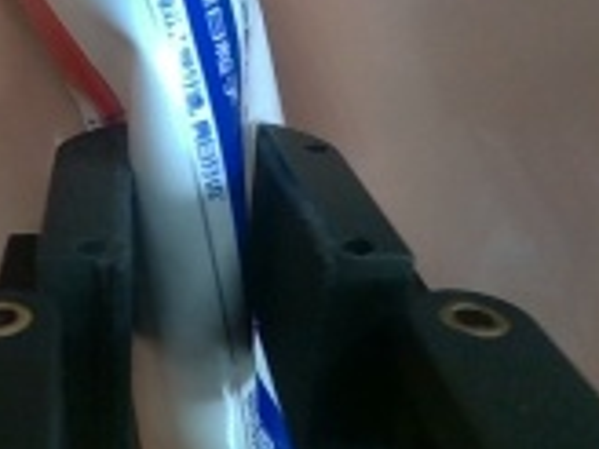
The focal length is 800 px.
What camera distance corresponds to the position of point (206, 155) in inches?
3.62

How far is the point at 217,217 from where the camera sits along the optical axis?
0.094 metres

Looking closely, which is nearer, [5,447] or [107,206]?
[5,447]

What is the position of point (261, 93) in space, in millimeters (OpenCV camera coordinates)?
(-5, -17, 101)

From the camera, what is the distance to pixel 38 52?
0.401ft

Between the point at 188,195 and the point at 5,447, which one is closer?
the point at 5,447

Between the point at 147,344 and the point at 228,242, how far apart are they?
16mm

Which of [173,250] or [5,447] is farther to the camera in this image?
[173,250]

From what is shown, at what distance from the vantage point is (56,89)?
12.2 centimetres

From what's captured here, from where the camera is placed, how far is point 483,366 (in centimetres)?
7.0

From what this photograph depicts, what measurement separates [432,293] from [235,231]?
2.6cm

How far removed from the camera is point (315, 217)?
84 millimetres

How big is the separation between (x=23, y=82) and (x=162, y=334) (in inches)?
2.04

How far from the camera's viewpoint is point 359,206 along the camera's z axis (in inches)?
3.42

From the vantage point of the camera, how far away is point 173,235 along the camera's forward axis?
9.2 cm

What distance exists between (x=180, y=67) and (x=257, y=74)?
13mm

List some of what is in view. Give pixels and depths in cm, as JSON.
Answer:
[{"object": "toothpaste tube", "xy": [188, 16], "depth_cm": 8.9}]

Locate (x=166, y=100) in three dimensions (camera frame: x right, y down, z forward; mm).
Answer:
(-15, -14, 89)
